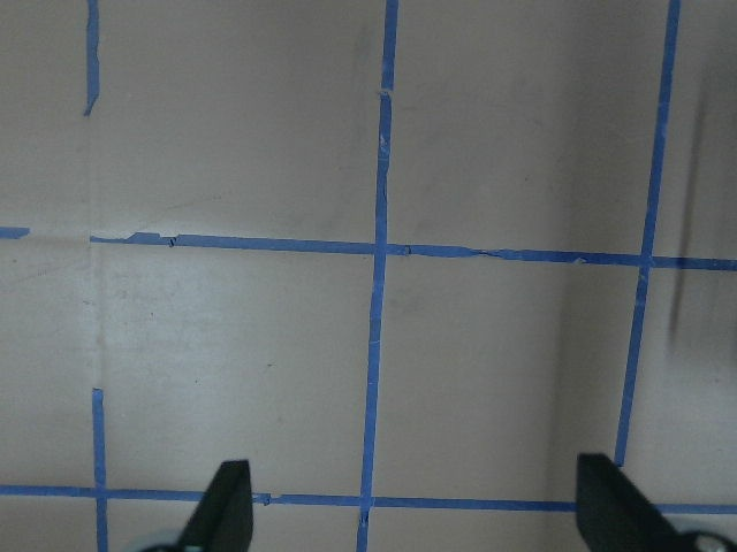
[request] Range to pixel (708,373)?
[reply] It's 49.4 cm away.
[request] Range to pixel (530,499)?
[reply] It's 50.8 cm away.
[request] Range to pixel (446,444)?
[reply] It's 49.7 cm away.
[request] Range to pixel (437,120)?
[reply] It's 45.5 cm away.
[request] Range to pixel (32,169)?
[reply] It's 45.1 cm away.
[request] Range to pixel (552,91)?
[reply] It's 45.4 cm away.
